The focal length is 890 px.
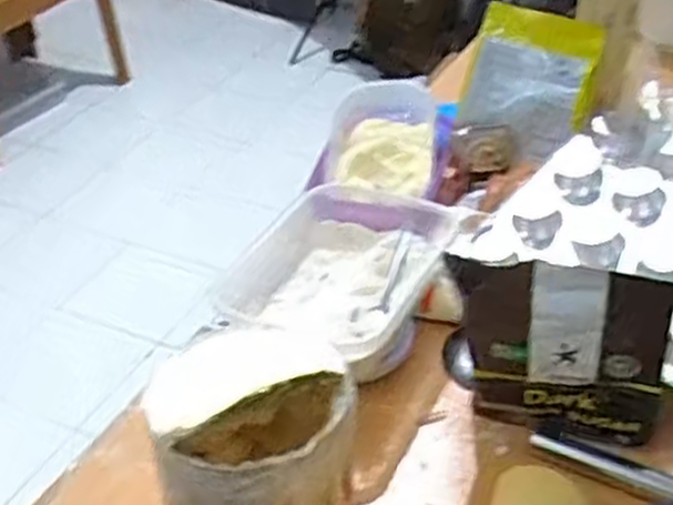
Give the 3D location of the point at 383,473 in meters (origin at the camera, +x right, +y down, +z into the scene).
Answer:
(0.040, 0.191, 0.765)

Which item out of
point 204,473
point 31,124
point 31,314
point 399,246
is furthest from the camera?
point 31,124

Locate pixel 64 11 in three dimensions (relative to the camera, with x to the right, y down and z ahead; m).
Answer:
(-0.844, -0.747, 2.744)

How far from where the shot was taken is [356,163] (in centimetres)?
106.5

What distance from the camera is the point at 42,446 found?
1.608 m

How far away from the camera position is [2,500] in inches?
60.90

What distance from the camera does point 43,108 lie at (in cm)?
268.1

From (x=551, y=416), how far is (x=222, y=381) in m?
0.289

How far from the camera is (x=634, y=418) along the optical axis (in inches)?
29.16

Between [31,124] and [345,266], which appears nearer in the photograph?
[345,266]

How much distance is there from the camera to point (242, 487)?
0.606 meters

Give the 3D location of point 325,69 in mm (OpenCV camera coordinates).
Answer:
(-37, -601, 2928)

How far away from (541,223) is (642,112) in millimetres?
226

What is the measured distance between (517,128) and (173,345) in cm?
107.7

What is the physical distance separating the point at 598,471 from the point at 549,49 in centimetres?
52.2

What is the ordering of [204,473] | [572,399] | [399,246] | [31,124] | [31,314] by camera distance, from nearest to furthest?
[204,473] → [572,399] → [399,246] → [31,314] → [31,124]

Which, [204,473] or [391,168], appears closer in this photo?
[204,473]

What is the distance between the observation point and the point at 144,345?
1.931 m

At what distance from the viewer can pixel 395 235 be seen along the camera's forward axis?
90.1 cm

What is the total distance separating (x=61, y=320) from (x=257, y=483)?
1.570 m

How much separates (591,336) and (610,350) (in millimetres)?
20

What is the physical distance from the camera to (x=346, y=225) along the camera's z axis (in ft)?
3.080

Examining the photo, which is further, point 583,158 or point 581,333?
point 583,158
